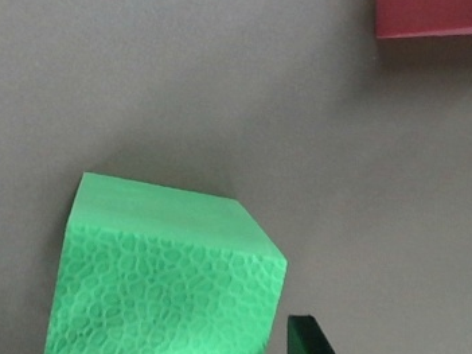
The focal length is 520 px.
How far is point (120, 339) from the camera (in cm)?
13.9
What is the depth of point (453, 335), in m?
0.217
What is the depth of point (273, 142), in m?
0.198
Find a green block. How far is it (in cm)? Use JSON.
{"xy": [172, 276], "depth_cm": 13.8}
